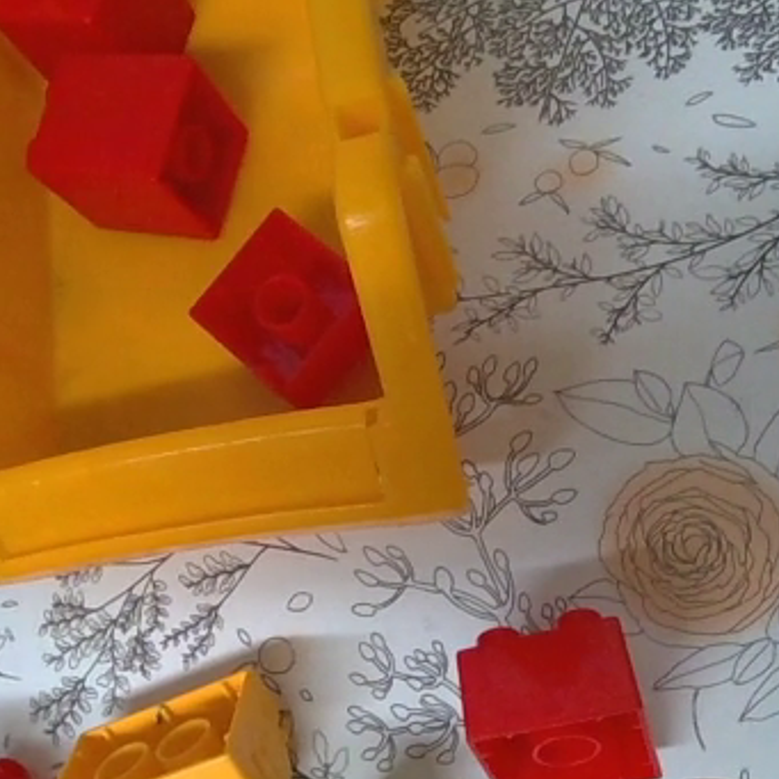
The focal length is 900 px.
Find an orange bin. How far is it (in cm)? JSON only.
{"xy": [1, 352], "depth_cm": 21.8}
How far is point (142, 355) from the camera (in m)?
0.23
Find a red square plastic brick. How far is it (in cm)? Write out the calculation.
Pixel: (549, 700)
Edges: (468, 731), (638, 688)
Apparent size = √((638 - 468)² + (731 - 688)²) = 175 px
Real size ≈ 3.1 cm
Distance = focal length × real size / apparent size = 900 × 3.1 / 175 = 15.9 cm
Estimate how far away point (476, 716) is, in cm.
16.3
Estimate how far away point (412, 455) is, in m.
0.17
